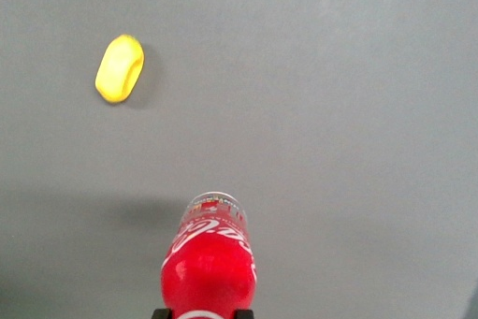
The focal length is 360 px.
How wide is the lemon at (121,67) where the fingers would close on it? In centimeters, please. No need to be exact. It's about 5 cm across.
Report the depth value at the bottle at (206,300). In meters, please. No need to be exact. That's 0.15 m.
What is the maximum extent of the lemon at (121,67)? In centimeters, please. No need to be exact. It's about 8 cm long.
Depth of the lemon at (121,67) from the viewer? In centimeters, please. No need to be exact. Approximately 43 cm.
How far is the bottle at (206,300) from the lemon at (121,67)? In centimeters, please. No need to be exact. They're about 37 cm apart.
